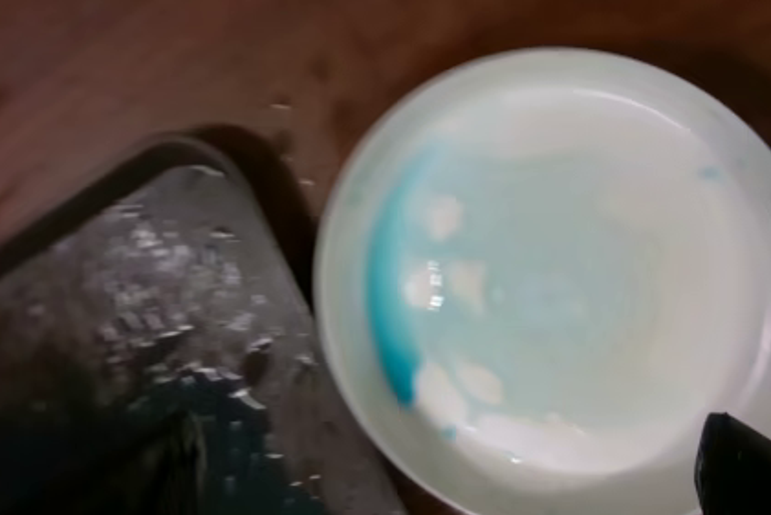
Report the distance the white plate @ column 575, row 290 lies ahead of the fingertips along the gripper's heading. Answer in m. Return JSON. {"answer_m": 0.136}
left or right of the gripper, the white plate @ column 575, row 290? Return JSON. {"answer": "right"}
